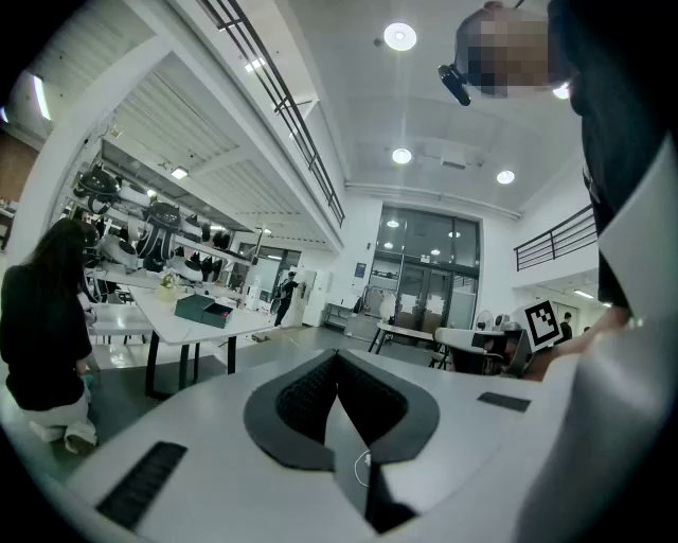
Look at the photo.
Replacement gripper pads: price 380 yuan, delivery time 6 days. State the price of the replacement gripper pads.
380 yuan
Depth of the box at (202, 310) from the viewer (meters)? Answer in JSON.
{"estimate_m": 0.61}
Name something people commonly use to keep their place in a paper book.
A bookmark
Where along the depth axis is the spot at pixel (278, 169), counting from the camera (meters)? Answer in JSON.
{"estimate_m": 1.78}
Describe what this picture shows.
A wide fisheye view shows a black two-fingered gripper in a bright, high-ceilinged workspace with white tables, several people, robotic-looking equipment on the left and a railed upper level.
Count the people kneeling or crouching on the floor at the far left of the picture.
There is one person low to the floor at the far left.
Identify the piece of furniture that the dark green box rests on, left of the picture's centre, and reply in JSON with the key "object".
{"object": "table"}
